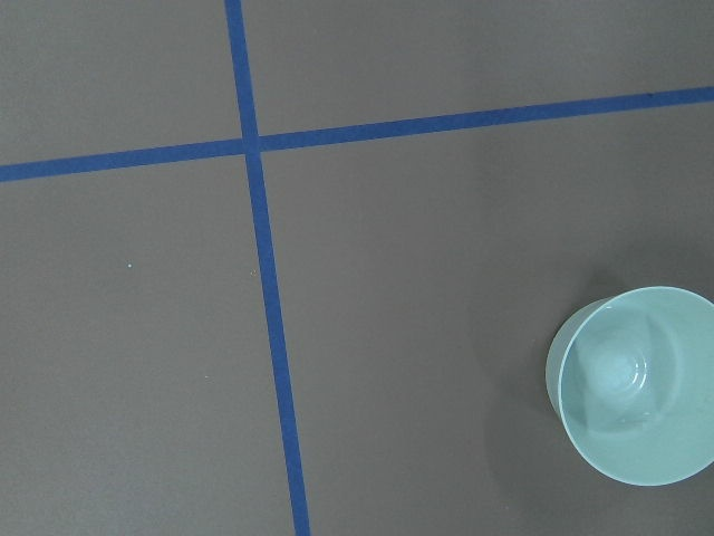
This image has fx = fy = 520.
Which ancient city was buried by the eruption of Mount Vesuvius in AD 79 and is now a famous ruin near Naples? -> The city was Pompeii.
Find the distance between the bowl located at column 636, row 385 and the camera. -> By my estimate, the bowl located at column 636, row 385 is 34.6 centimeters from the camera.
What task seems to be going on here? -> Possibly picking up or moving a cup, but it's unclear
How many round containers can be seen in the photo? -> Just one
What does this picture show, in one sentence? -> A pale green, empty cup-like container sits on a grey surface marked with crossing blue lines.
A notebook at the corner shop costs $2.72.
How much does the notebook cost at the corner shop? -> The notebook costs $2.72.
